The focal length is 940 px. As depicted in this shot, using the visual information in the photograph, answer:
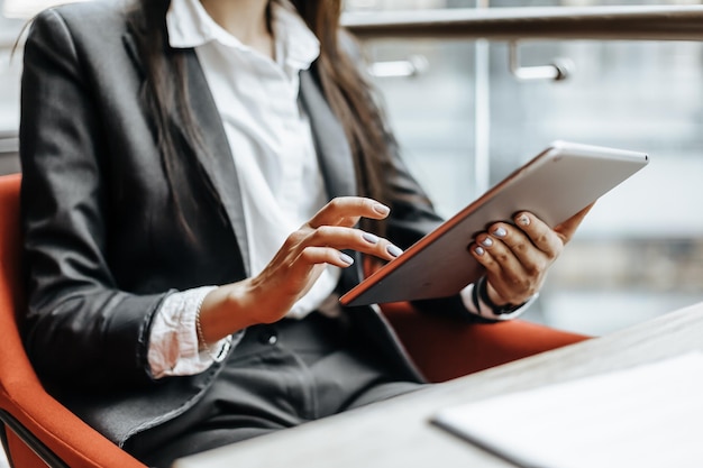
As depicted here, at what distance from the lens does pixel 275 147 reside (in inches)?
53.1

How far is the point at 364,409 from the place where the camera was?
670 mm

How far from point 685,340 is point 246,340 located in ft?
2.06

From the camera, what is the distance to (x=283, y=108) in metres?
1.40

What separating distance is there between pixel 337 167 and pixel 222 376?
0.36m

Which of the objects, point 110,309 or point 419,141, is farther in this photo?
point 419,141

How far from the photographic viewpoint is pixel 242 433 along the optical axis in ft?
3.81

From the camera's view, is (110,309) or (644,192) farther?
(644,192)

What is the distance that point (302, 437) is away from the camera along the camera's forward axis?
622 mm

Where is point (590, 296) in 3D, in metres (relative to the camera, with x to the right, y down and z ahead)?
(0.60, 0.16, 2.37)

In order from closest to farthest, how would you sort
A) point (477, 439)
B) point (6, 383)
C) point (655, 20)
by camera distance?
point (477, 439) → point (6, 383) → point (655, 20)

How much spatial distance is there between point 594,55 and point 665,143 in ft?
0.87

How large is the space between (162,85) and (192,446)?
48 cm

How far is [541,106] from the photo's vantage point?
220 cm

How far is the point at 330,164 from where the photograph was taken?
1399mm

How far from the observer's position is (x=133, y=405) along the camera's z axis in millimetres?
1156

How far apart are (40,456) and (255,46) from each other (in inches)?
27.1

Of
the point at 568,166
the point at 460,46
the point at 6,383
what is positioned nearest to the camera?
the point at 568,166

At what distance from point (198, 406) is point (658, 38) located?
87 cm

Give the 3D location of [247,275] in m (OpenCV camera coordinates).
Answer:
(-0.14, 0.06, 1.27)

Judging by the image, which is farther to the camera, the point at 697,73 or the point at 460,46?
the point at 460,46

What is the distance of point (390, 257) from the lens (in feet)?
3.14

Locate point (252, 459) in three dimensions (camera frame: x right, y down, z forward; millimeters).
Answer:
(-62, 141, 588)
